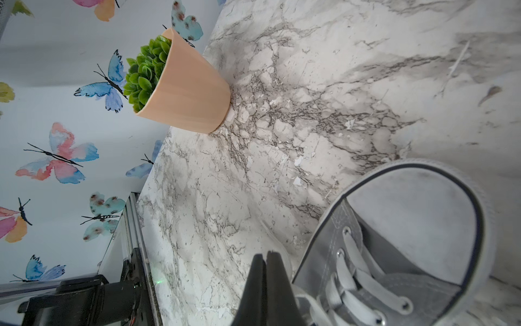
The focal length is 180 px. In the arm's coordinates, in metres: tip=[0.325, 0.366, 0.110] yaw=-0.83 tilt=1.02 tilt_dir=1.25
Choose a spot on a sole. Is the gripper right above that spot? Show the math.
Sole: pixel (476, 194)
Going straight down, the gripper lands at: (318, 257)
Error right in the image ≈ 0.096 m
Error up in the image ≈ 0.034 m
Image right, in the arm's axes = (cos(yaw), sin(yaw)) = (cos(-0.83), sin(-0.83)) = (0.675, -0.738)
Image up, in the arm's axes = (-sin(yaw), cos(yaw)) = (0.738, 0.675)
Move = error right × image right + error up × image up = 0.096 × (0.675, -0.738) + 0.034 × (0.738, 0.675) = (0.090, -0.048) m
New position = tip + move = (0.325, 0.366) + (0.090, -0.048) = (0.415, 0.318) m
Distance to move = √(0.090² + (-0.048)²) = 0.102 m
Lined up (within 0.02 m)? 0.102 ≥ 0.02, so no
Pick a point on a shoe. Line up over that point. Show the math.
Shoe: pixel (399, 258)
Going straight down, the gripper lands at: (318, 257)
Error right in the image ≈ 0.055 m
Error up in the image ≈ 0.002 m
Image right, in the arm's axes = (cos(yaw), sin(yaw)) = (cos(-0.83), sin(-0.83)) = (0.675, -0.738)
Image up, in the arm's axes = (-sin(yaw), cos(yaw)) = (0.738, 0.675)
Move = error right × image right + error up × image up = 0.055 × (0.675, -0.738) + 0.002 × (0.738, 0.675) = (0.039, -0.039) m
New position = tip + move = (0.325, 0.366) + (0.039, -0.039) = (0.364, 0.327) m
Distance to move = √(0.039² + (-0.039)²) = 0.055 m
Lined up to begin with (within 0.02 m)? 0.055 ≥ 0.02, so no
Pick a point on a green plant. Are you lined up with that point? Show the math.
Green plant: pixel (147, 66)
Going straight down, the gripper lands at: (318, 257)
Error right in the image ≈ -0.204 m
Error up in the image ≈ 0.241 m
Image right, in the arm's axes = (cos(yaw), sin(yaw)) = (cos(-0.83), sin(-0.83)) = (0.675, -0.738)
Image up, in the arm's axes = (-sin(yaw), cos(yaw)) = (0.738, 0.675)
Move = error right × image right + error up × image up = -0.204 × (0.675, -0.738) + 0.241 × (0.738, 0.675) = (0.040, 0.313) m
New position = tip + move = (0.325, 0.366) + (0.040, 0.313) = (0.365, 0.679) m
Distance to move = √(0.040² + 0.313²) = 0.316 m
Lined up (within 0.02 m)? 0.316 ≥ 0.02, so no
